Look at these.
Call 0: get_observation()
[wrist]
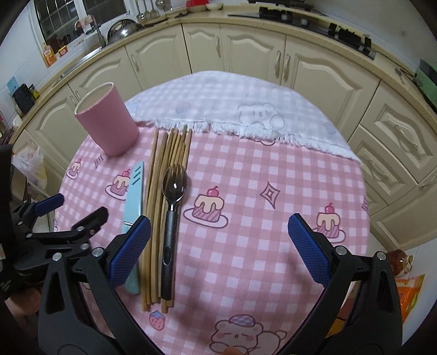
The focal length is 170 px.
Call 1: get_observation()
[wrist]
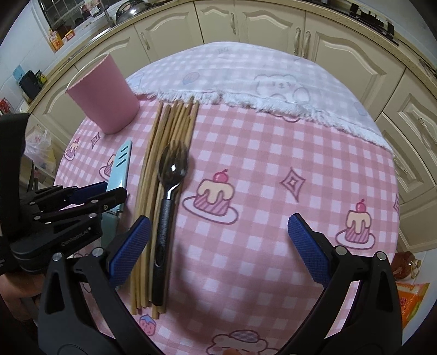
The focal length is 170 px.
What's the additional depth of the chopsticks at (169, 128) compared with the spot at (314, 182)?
5.3 centimetres
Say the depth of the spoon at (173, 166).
16.1 centimetres
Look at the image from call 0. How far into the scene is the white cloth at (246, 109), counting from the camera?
28.4 centimetres
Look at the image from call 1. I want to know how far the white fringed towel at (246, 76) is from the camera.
22.8 centimetres
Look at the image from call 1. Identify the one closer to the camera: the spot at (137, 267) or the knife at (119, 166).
the spot at (137, 267)
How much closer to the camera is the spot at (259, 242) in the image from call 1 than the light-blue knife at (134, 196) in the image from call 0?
7.9 centimetres
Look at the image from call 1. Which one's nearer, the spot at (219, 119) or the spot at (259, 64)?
the spot at (219, 119)
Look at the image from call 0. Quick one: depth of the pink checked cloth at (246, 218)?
18.9 centimetres
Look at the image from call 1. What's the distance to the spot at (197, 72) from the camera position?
25.4 centimetres
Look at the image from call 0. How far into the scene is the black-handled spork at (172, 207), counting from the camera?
19.2 centimetres
